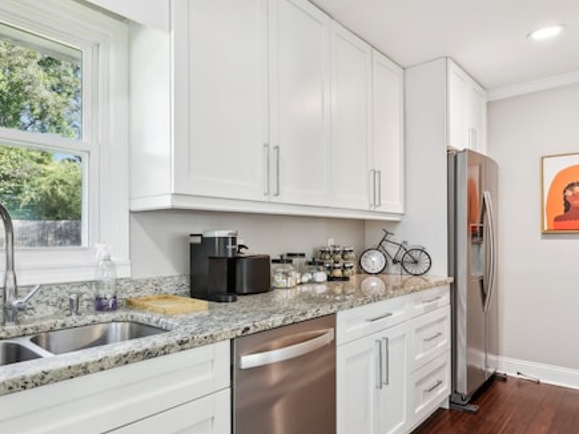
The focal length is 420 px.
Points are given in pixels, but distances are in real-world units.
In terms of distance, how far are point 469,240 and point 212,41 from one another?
2149 mm

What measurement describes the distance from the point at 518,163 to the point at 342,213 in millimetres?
1998

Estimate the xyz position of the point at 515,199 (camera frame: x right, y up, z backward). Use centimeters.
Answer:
(188, 14, -376)

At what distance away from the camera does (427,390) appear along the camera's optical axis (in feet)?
8.59

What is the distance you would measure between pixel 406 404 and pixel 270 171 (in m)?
1.46

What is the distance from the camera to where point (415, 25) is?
8.71ft

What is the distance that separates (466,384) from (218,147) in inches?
92.7

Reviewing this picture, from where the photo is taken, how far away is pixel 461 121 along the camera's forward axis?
3.30m

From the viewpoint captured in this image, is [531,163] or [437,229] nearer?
[437,229]

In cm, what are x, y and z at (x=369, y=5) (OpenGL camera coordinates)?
(42, 114, -241)

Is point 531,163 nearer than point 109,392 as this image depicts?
No

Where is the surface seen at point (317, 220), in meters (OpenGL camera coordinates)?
(0.18, -0.03, -2.97)

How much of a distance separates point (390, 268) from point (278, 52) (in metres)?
1.89

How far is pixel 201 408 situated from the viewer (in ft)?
3.97

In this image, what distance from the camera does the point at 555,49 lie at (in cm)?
309

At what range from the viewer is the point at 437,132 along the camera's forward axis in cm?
313

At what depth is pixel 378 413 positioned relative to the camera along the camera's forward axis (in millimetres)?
2068

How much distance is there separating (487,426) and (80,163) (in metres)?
2.74

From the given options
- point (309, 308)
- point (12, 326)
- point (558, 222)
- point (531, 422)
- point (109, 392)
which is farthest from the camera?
point (558, 222)

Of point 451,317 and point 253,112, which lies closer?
point 253,112

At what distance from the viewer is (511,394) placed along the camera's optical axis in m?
3.23

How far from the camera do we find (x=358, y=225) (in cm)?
342

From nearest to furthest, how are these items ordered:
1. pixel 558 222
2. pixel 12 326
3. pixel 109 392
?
pixel 109 392, pixel 12 326, pixel 558 222
